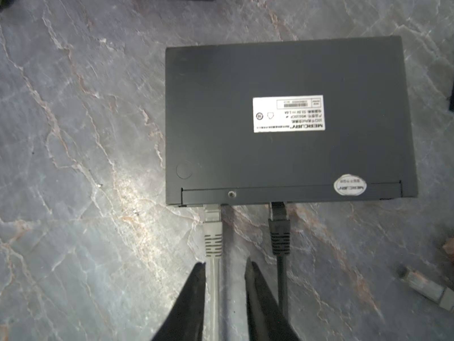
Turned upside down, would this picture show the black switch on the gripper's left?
yes
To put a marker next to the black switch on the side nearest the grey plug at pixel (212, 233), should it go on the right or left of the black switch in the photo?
left
